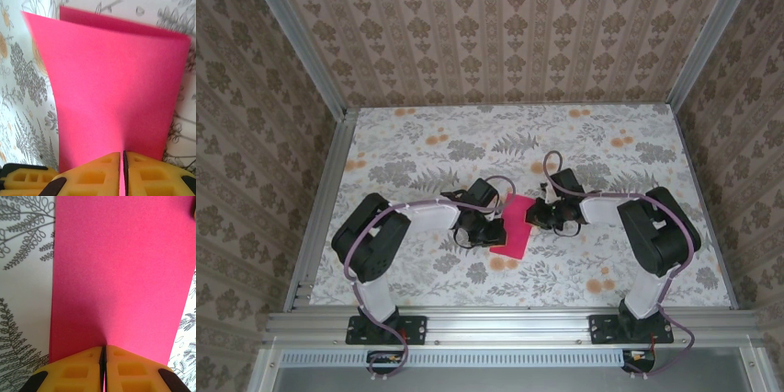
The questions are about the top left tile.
Would the tool's pointing direction hit within 2.8 cm of the pink sheet at (x=112, y=85)?
Answer: no
How far forward must the end effector still travel before its fingertips draw even with the pink sheet at (x=112, y=85), in centimetres?
Answer: 0.9 cm
